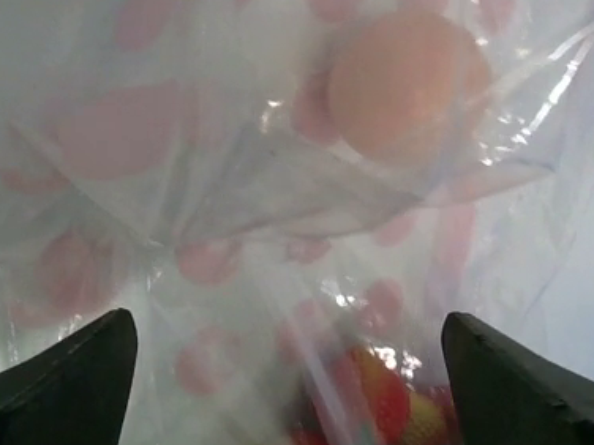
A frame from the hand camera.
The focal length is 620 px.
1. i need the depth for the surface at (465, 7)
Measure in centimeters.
23
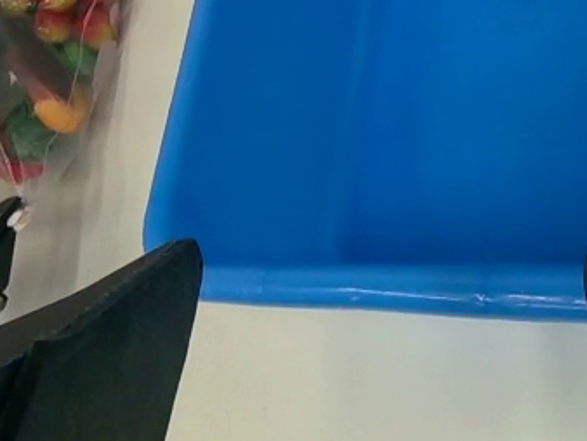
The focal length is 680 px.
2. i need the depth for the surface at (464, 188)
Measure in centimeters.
40
